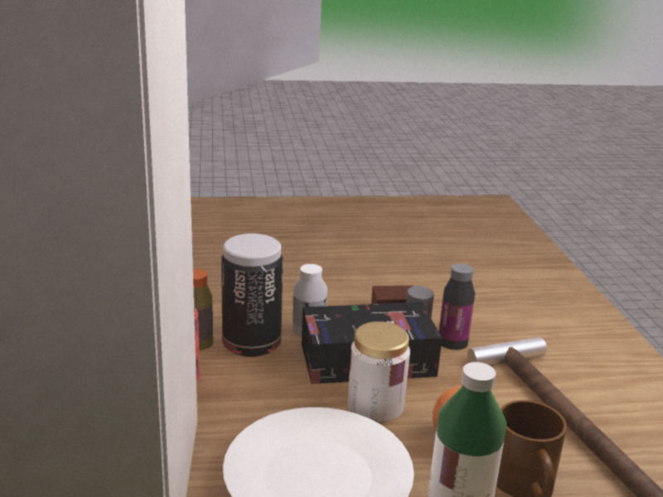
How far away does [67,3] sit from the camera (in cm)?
49.6

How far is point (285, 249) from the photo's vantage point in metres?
1.383

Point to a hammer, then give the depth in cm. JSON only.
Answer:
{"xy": [567, 408], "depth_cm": 95.2}

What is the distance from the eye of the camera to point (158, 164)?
58.3cm

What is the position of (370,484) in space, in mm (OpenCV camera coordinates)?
(42, 255, 843)

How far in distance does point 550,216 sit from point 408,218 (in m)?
1.903

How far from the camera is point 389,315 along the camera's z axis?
3.489 ft

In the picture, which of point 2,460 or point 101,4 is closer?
point 101,4

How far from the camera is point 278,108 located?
4641mm

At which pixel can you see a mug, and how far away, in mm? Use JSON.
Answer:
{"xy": [529, 453], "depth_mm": 815}

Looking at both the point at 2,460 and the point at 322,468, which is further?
the point at 322,468

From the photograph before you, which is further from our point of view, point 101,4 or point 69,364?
point 69,364

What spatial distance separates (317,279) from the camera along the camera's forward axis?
3.583 feet

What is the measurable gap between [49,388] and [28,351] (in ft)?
0.120

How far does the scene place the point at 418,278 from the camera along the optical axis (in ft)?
4.280

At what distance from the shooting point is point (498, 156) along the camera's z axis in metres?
4.007

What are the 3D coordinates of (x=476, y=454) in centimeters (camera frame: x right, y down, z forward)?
(13.6, 19.3, 73.2)

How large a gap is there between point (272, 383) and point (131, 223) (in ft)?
1.624

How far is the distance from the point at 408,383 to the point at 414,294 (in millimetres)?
141
